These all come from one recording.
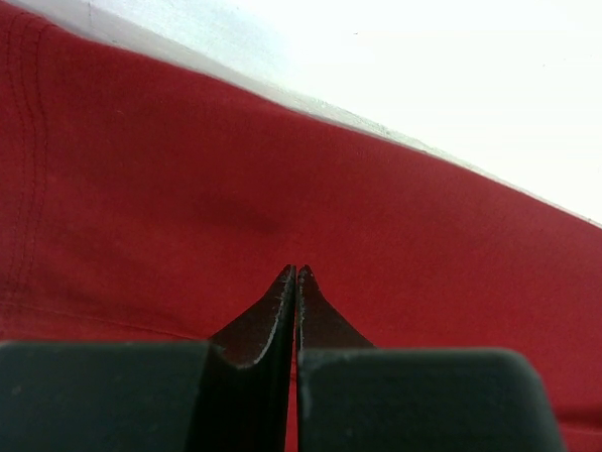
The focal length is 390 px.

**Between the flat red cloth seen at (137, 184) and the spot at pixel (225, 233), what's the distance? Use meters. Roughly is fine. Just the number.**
0.04

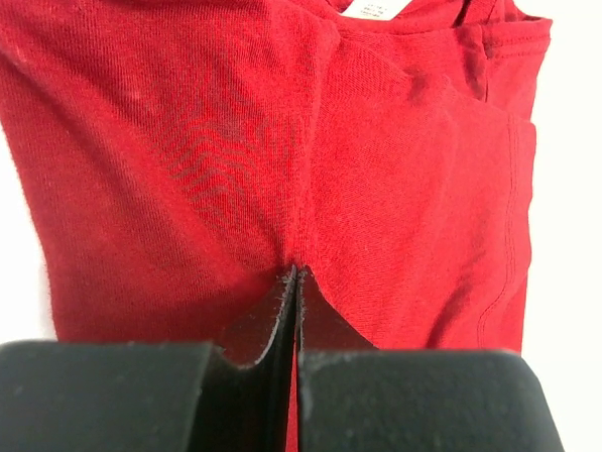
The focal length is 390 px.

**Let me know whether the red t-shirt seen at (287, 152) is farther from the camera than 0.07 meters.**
yes

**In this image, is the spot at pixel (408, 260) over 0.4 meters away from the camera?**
no

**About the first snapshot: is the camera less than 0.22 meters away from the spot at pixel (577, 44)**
yes

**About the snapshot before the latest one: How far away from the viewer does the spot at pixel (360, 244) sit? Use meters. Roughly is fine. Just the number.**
0.17

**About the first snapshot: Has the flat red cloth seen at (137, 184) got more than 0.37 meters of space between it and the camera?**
no

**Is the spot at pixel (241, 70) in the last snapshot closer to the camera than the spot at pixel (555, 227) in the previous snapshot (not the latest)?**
yes

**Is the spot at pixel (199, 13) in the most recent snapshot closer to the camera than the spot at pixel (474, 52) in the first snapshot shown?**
yes

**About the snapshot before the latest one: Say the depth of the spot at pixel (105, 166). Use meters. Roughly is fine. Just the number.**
0.14

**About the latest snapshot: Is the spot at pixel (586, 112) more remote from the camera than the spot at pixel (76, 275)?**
yes

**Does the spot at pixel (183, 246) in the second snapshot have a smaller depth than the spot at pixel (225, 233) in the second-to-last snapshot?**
yes

